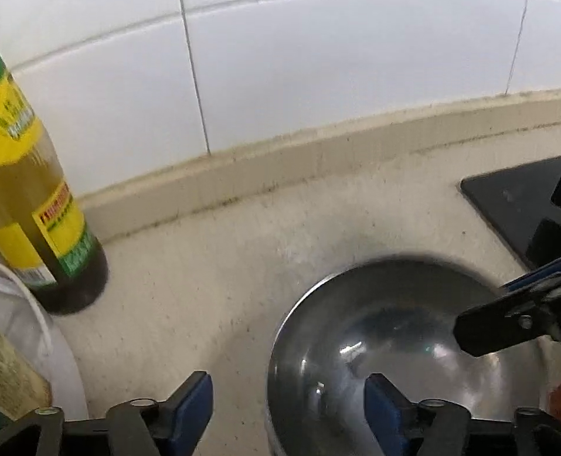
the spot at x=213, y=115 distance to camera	34.2 centimeters
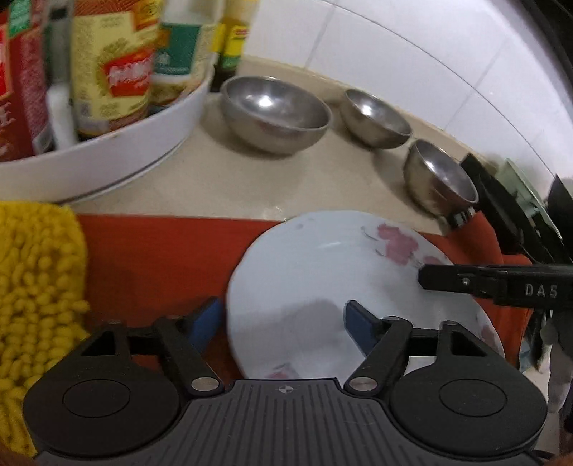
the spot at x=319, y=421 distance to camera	4.8 centimeters
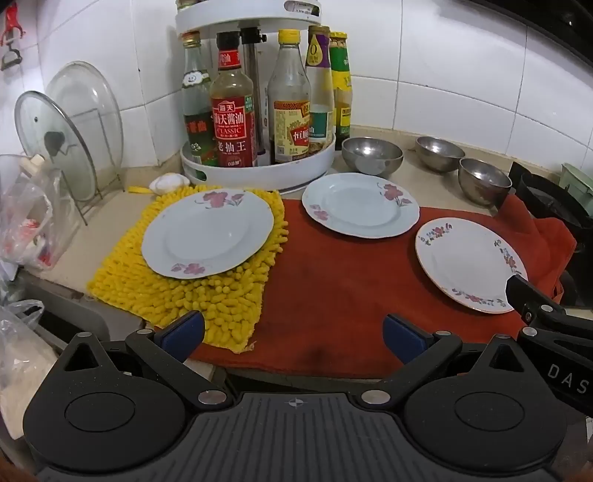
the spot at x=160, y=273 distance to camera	28.7 centimeters
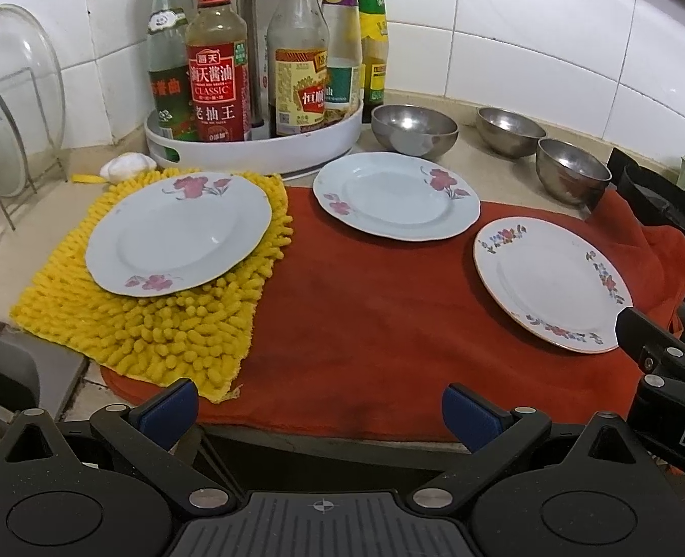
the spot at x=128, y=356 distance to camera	22.6 centimeters
